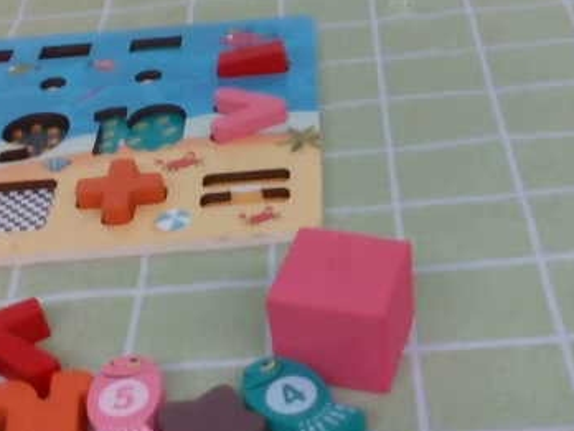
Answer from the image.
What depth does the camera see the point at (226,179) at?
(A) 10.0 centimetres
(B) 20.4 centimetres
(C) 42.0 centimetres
C
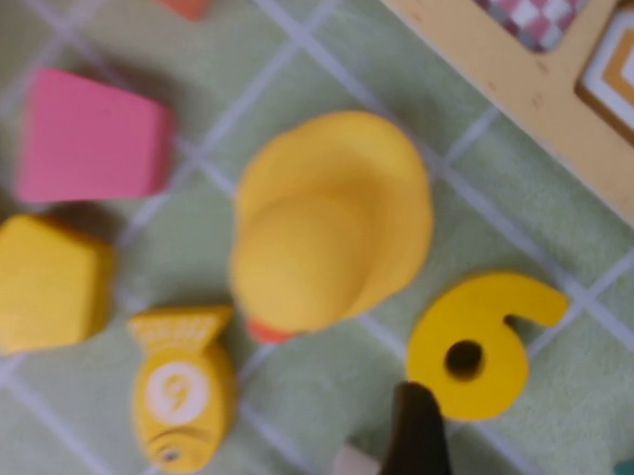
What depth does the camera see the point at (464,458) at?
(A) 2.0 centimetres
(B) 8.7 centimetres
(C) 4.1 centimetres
B
